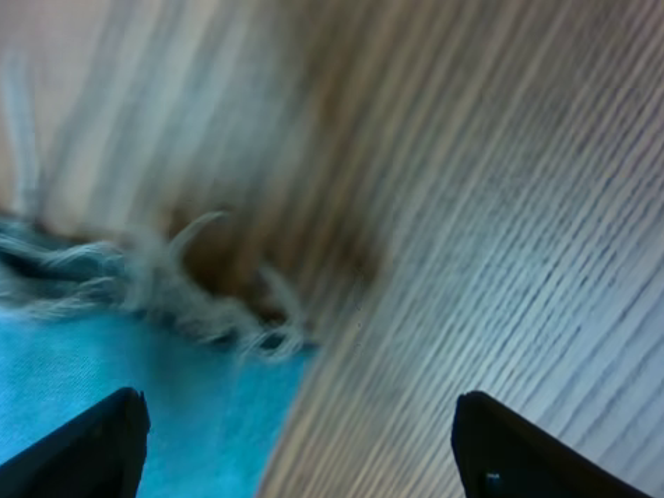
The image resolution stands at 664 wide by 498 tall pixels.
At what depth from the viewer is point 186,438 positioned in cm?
13.3

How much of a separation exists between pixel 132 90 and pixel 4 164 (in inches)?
1.44

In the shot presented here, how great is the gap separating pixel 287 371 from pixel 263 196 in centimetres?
5.1

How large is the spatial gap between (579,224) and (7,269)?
0.144 metres

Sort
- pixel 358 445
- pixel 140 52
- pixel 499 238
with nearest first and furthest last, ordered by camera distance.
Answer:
pixel 140 52 < pixel 499 238 < pixel 358 445

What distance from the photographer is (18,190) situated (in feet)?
0.342

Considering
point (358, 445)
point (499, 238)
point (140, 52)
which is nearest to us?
point (140, 52)

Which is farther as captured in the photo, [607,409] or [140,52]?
[607,409]

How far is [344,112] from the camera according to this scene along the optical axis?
4.11 inches

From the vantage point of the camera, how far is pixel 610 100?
10.8 centimetres

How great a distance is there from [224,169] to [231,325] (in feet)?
0.138

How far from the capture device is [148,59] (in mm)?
97

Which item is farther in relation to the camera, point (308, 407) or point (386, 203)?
point (308, 407)

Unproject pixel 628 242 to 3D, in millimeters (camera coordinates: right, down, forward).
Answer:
(76, -2, 121)

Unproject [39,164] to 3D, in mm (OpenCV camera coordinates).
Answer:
(-70, -20, 102)

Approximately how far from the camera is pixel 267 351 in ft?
0.409

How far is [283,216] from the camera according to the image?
0.112 m

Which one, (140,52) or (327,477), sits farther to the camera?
(327,477)

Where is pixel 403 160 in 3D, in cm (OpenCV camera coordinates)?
(1.7, -2.1, 10.9)

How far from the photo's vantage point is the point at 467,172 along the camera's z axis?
4.39 inches

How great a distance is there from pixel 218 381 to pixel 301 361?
0.024 meters

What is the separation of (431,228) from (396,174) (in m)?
0.017

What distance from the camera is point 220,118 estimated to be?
0.102m
